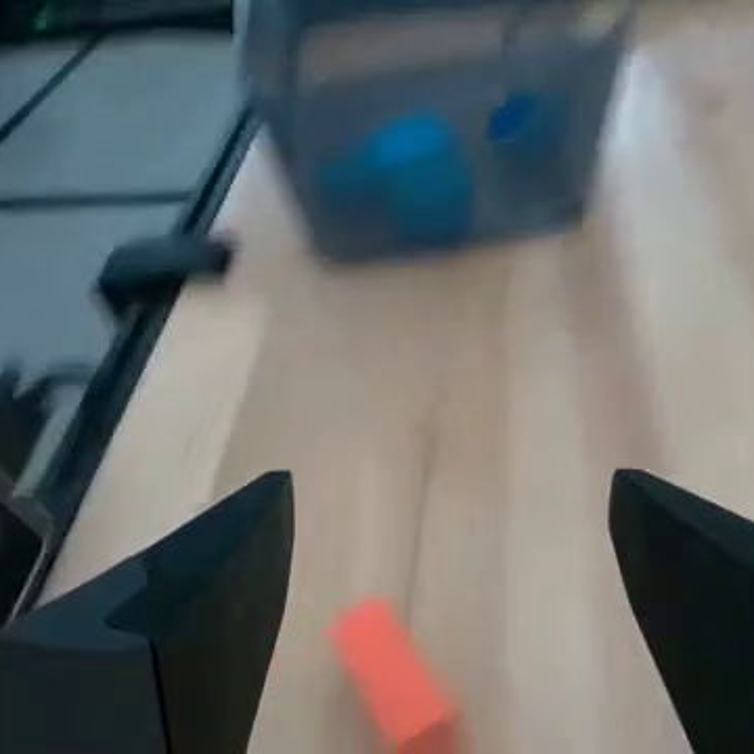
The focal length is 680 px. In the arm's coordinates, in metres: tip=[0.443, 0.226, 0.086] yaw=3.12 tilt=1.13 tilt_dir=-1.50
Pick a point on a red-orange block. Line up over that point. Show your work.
Red-orange block: pixel (411, 708)
Where the gripper would land: (491, 682)
Gap right in the picture ≈ -0.016 m
Gap up in the picture ≈ -0.013 m
Picture right, in the arm's axes = (cos(yaw), sin(yaw)) = (cos(3.12), sin(3.12)) = (-1.000, 0.022)
Picture up, in the arm's axes = (-sin(yaw), cos(yaw)) = (-0.022, -1.000)
Move = gap right × picture right + gap up × picture up = -0.016 × (-1.000, 0.022) + (-0.013) × (-0.022, -1.000) = (0.016, 0.013) m
Goal = tip + move = (0.443, 0.226) + (0.016, 0.013) = (0.459, 0.239) m
Distance to move = √(0.016² + 0.013²) = 0.021 m
Lined up to begin with (within 0.02 m)? 0.021 ≥ 0.02, so no
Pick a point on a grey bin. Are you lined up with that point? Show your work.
Grey bin: pixel (430, 101)
Where the gripper would land: (491, 682)
Gap right in the picture ≈ 0.004 m
Gap up in the picture ≈ 0.161 m
Picture right, in the arm's axes = (cos(yaw), sin(yaw)) = (cos(3.12), sin(3.12)) = (-1.000, 0.022)
Picture up, in the arm's axes = (-sin(yaw), cos(yaw)) = (-0.022, -1.000)
Move = gap right × picture right + gap up × picture up = 0.004 × (-1.000, 0.022) + 0.161 × (-0.022, -1.000) = (-0.008, -0.161) m
Goal = tip + move = (0.443, 0.226) + (-0.008, -0.161) = (0.435, 0.065) m
Distance to move = √((-0.008)² + (-0.161)²) = 0.161 m
Lined up (within 0.02 m)? 0.161 ≥ 0.02, so no
